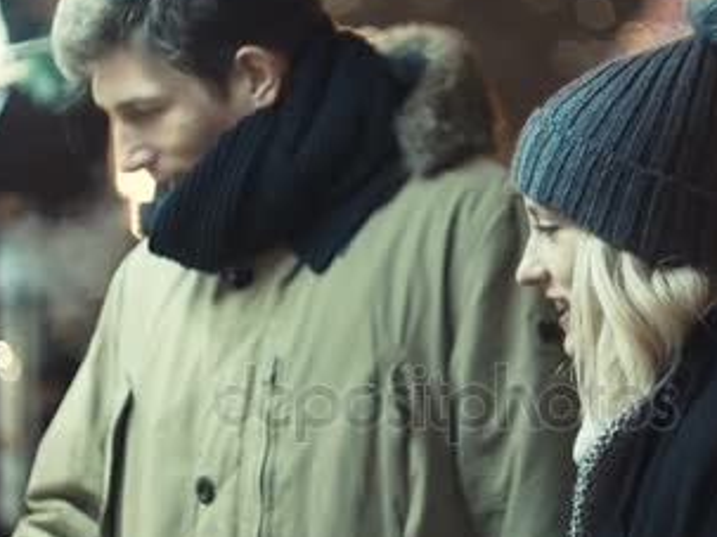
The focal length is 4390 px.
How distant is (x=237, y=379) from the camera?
558 centimetres

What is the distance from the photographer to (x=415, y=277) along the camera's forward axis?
5.48m

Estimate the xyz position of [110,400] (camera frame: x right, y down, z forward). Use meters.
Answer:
(-0.34, 0.18, 5.97)

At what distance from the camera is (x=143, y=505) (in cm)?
570

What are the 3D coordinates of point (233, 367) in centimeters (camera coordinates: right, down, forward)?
(-16, 13, 559)

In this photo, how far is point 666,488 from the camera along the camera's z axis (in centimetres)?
451

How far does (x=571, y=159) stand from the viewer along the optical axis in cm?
474

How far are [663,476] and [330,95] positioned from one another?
1.12 m

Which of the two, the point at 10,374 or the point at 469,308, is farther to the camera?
the point at 10,374

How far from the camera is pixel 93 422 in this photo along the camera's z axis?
19.6 feet

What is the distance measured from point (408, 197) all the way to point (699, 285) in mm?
897

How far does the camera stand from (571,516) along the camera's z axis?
520cm

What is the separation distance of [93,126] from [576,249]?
57.1 inches

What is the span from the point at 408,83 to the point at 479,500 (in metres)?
0.56

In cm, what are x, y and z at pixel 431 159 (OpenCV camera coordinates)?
(9, -14, 553)

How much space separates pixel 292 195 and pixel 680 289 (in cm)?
86

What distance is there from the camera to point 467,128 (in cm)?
557

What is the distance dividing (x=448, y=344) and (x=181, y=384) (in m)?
0.41

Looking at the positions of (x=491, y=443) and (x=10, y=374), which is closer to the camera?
(x=491, y=443)

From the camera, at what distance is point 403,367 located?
5450 millimetres
